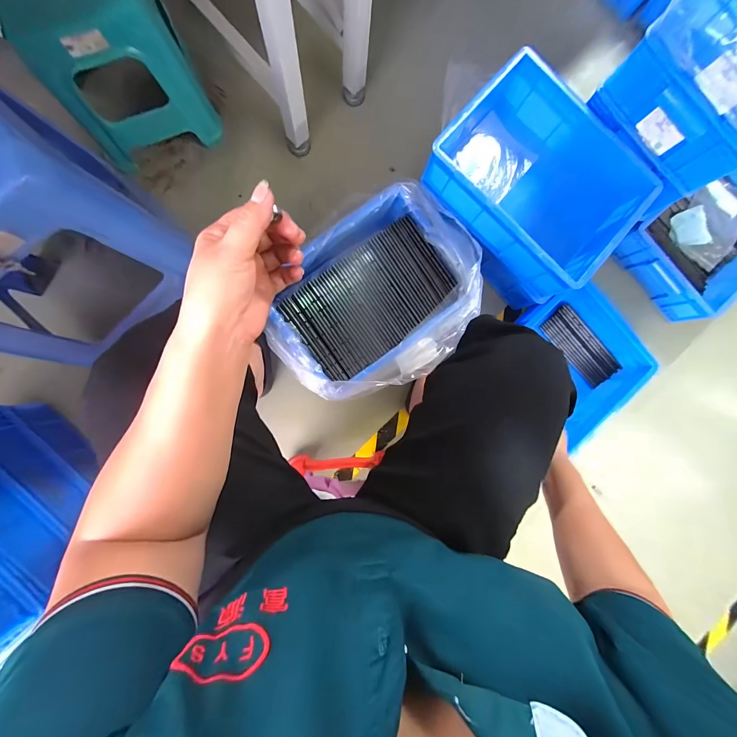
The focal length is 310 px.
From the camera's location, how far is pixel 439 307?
0.671 meters

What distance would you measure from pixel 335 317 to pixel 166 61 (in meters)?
0.569

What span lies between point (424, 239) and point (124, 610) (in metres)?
0.735

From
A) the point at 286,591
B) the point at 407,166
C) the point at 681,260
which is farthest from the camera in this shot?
the point at 681,260

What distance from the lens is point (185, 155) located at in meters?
0.770

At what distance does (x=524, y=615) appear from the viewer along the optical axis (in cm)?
19.6

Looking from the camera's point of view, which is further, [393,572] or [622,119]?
[622,119]

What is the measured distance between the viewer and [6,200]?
0.348 m

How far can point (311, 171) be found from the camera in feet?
2.706

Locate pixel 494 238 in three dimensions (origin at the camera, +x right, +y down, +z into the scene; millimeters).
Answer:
(274, -282, 672)

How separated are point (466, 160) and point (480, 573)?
2.647 ft

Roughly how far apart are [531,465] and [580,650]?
21.0 cm

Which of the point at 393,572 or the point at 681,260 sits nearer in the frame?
the point at 393,572

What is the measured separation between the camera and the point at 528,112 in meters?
0.711

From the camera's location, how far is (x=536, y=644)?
0.178m

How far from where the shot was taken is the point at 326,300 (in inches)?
27.50

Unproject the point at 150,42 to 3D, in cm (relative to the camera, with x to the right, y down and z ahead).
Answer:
(-38.8, -58.2, 55.1)

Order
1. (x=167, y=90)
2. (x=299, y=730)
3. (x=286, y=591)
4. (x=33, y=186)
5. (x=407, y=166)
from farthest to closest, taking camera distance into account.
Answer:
1. (x=407, y=166)
2. (x=167, y=90)
3. (x=33, y=186)
4. (x=286, y=591)
5. (x=299, y=730)

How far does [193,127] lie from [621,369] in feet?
4.025

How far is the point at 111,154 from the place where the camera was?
68.2 cm

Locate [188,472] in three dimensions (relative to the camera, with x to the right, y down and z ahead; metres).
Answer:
(-0.149, 0.086, 0.256)

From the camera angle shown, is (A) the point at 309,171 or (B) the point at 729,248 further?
(B) the point at 729,248

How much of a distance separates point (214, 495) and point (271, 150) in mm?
817
